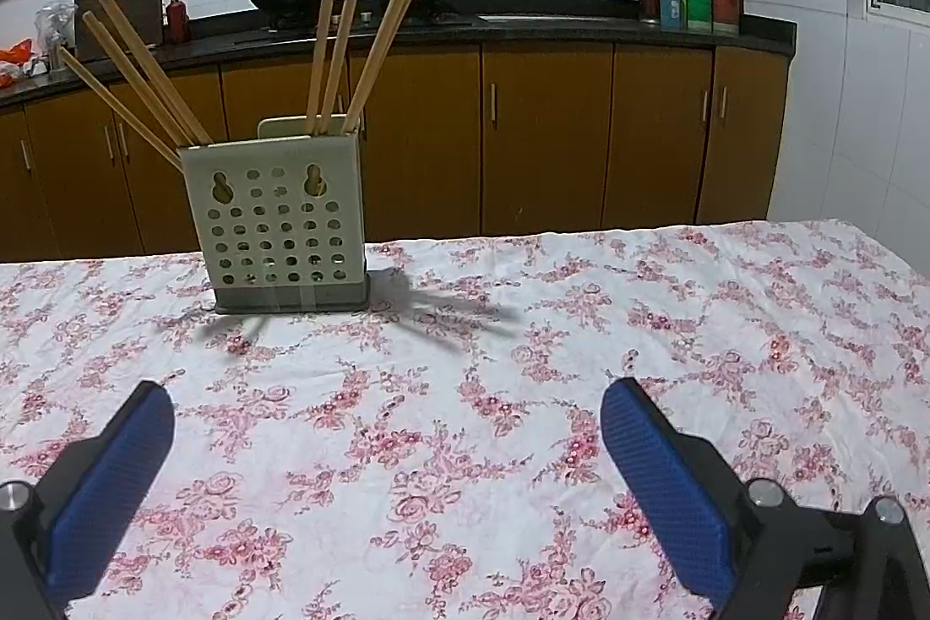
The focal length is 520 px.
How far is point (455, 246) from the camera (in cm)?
50.5
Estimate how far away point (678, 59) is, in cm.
139.9
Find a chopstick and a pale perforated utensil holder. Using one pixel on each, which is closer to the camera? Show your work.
Chopstick: pixel (314, 89), depth ≈ 32.2 cm
Pale perforated utensil holder: pixel (276, 204), depth ≈ 37.7 cm
Depths: 32.2 < 37.7
Closer to the camera: chopstick
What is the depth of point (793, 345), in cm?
31.5
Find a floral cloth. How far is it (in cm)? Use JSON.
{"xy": [389, 540], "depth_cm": 22.8}
